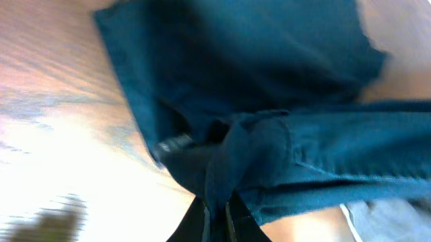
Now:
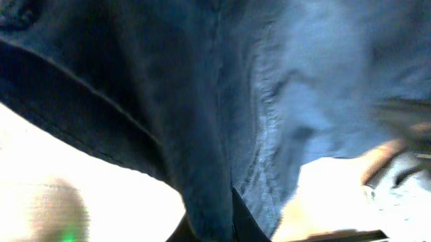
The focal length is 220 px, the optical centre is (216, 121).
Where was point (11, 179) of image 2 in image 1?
[27, 144]
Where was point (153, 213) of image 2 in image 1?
[144, 207]
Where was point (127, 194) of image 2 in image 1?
[124, 180]
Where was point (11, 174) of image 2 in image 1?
[29, 139]
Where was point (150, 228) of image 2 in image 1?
[139, 226]
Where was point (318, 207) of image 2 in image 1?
[306, 230]
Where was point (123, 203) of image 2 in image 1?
[118, 189]
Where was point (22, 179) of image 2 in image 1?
[37, 145]
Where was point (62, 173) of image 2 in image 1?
[72, 145]
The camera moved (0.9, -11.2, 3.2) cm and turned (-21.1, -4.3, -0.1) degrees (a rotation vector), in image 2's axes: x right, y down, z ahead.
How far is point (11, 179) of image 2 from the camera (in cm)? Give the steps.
Match in image 1: (27, 144)
Lens distortion: small
Without the rotation = (27, 144) rotated by (21.1, 4.3, 0.1) degrees = (49, 62)
Shift in y = 62 - 179 = -117 px
Pixels from centre = 62 - 121 = -59 px
Depth = (focal length · move down - pixels from centre · move ahead) / shift = (220 · (-11.2) - (-59) · 3.2) / (-117) = (-2464 - (-188.8)) / (-117) = -2275.2 / (-117) = 19.4 cm
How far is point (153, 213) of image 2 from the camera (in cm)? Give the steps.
Match in image 1: (144, 207)
Lens distortion: small
Without the rotation = (144, 207) rotated by (21.1, 4.3, 0.1) degrees = (166, 121)
Shift in y = 121 - 213 = -92 px
Pixels from centre = 121 - 121 = 0 px
Depth = (focal length · move down - pixels from centre · move ahead) / shift = (220 · (-11.2) - 0 · 3.2) / (-92) = (-2464 - 0) / (-92) = -2464 / (-92) = 26.8 cm
